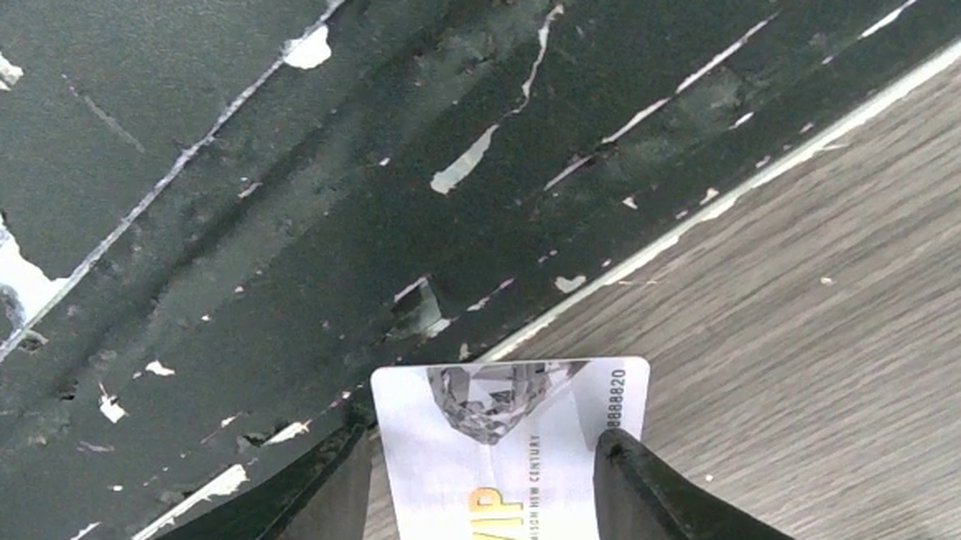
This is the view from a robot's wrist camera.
L/R offset to the white VIP card ... right: 0.3cm
